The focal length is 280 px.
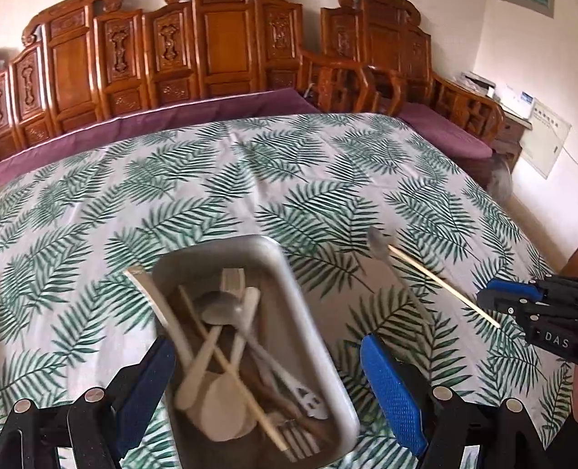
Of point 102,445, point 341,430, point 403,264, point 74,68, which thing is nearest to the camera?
point 102,445

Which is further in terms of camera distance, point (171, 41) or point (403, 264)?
point (171, 41)

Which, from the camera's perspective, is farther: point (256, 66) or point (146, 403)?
point (256, 66)

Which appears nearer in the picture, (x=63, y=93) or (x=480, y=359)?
(x=480, y=359)

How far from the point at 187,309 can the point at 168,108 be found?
1.03 meters

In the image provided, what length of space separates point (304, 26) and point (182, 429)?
4.900ft

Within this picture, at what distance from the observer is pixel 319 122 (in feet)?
2.09

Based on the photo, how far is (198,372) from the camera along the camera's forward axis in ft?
0.63

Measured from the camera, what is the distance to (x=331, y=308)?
28.0 centimetres

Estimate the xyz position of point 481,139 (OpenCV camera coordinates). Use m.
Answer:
(0.978, -0.509, 1.117)

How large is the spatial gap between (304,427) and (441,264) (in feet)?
0.91

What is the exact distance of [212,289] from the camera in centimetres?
27.6

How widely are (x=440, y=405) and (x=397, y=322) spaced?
0.22 meters

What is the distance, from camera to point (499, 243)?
391mm

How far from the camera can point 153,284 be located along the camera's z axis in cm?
21.2

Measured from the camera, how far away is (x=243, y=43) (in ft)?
3.35

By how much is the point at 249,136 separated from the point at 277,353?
0.45 meters

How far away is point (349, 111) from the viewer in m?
0.89

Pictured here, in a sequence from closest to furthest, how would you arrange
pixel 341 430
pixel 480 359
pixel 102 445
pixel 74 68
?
pixel 102 445 → pixel 341 430 → pixel 480 359 → pixel 74 68

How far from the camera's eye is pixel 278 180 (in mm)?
438

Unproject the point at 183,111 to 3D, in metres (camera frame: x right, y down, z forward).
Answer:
(-0.399, -0.496, 0.969)

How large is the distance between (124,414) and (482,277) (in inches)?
16.84

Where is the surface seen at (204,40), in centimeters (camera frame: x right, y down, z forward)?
(-34.3, -86.2, 96.4)
